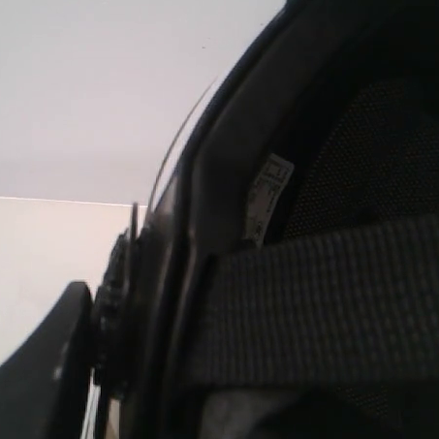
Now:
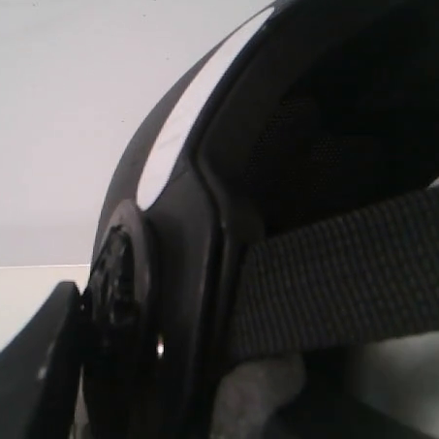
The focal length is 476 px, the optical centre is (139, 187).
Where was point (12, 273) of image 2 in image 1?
[54, 209]
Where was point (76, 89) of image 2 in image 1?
[156, 5]
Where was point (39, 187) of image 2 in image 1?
[95, 120]
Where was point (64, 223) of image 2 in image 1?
[116, 162]
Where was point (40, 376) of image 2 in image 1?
on the gripper
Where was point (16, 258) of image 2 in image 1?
[60, 194]
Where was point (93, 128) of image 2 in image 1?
[168, 55]
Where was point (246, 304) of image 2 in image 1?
on the gripper
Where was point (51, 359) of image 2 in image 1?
on the gripper
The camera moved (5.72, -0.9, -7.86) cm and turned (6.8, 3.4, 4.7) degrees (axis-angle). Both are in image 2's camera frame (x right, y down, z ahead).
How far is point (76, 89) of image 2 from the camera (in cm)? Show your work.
In image 1: (156, 5)
Lens distortion: small
With the camera's turn undone = (156, 5) rotated by (-6.8, -3.4, -4.7) degrees = (115, 67)
Shift in x = 115 − 76 = 39 px
Pixels from centre = 115 − 139 = -24 px
Depth = (focal length × move right − pixels from centre × move ahead) / shift = (476 × 5.72 − (-24) × (-7.86)) / 39 = (2722.72 − 188.64) / 39 = 2534.08 / 39 = 65.0 cm
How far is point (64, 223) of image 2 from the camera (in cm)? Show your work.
In image 1: (116, 162)
Lens distortion: small
With the camera's turn undone = (116, 162) rotated by (-6.8, -3.4, -4.7) degrees = (88, 222)
Shift in x = 88 − 64 = 24 px
Pixels from centre = 88 − 139 = -51 px
Depth = (focal length × move right − pixels from centre × move ahead) / shift = (476 × 5.72 − (-51) × (-7.86)) / 24 = (2722.72 − 400.86) / 24 = 2321.86 / 24 = 96.7 cm
